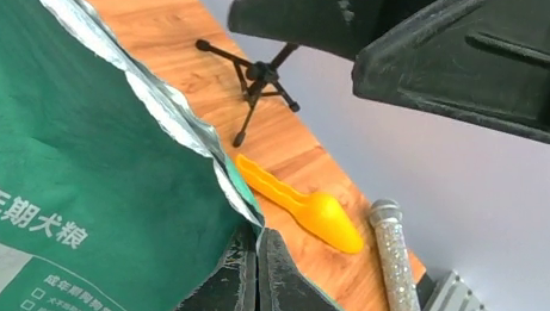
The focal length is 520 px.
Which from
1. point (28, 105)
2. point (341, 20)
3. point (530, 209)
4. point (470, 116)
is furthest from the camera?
point (530, 209)

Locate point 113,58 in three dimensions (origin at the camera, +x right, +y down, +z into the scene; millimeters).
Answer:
(-34, -21, 110)

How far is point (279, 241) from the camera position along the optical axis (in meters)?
0.130

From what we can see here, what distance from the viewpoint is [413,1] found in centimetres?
23.3

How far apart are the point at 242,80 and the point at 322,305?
28.29 inches

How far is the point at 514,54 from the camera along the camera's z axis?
6.23 inches

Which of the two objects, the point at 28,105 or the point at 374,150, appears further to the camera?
the point at 374,150

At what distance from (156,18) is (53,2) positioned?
0.715 meters

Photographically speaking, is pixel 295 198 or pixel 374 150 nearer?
pixel 295 198

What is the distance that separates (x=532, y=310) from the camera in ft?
2.635

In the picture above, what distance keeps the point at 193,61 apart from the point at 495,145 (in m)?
0.463

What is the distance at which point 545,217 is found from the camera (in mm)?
755

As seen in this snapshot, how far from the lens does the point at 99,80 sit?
0.381 ft

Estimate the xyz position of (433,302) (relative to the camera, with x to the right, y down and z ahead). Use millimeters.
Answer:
(241, 223, 778)

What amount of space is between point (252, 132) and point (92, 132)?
0.634m

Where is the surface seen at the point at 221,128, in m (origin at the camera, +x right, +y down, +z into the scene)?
(-0.075, -0.038, 0.722)

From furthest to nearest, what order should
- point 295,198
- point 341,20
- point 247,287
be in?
point 295,198, point 341,20, point 247,287

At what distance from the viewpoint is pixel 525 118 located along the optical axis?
6.65 inches

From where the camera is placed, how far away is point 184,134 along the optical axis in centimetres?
11.3

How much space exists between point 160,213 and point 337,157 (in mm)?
779

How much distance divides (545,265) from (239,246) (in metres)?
0.785

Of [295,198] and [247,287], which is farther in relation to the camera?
[295,198]

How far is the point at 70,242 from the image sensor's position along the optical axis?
134 mm
